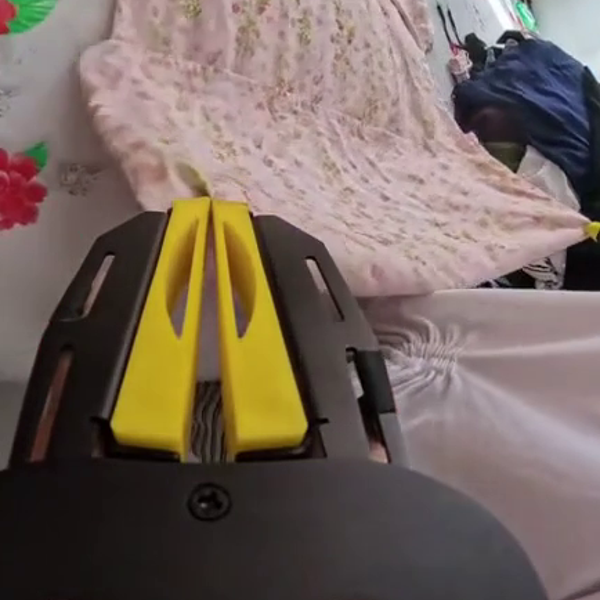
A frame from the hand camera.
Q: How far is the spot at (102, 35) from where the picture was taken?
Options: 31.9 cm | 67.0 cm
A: 31.9 cm
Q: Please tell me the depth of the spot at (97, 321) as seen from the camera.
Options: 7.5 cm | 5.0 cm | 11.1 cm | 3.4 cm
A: 7.5 cm
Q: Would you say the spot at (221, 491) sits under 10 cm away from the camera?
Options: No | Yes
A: Yes
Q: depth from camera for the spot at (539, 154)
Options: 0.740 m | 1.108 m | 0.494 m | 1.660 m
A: 0.740 m
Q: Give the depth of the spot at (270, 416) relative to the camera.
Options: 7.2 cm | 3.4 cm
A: 7.2 cm
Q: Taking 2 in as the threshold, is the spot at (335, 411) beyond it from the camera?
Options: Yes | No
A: Yes
